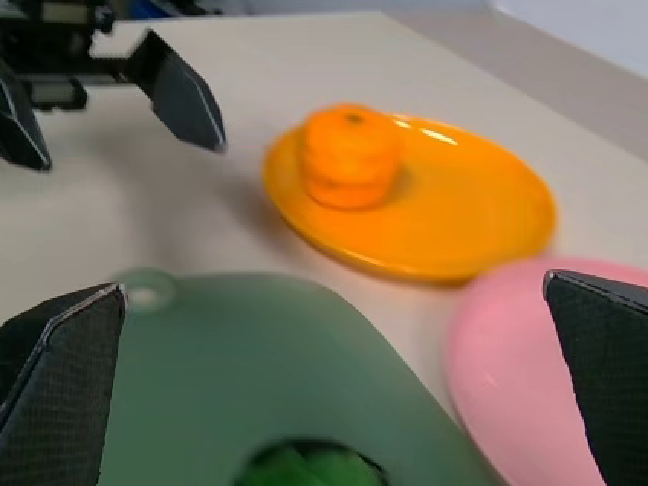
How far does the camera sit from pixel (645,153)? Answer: approximately 56.9 centimeters
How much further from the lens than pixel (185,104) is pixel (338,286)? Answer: approximately 4.8 centimeters
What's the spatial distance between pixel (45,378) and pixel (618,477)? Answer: approximately 7.5 centimeters
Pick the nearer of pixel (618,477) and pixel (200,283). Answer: pixel (618,477)
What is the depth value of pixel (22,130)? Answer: approximately 20.7 centimeters
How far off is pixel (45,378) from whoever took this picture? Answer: approximately 6.7 centimeters
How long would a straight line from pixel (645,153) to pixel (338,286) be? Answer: approximately 37.2 centimeters
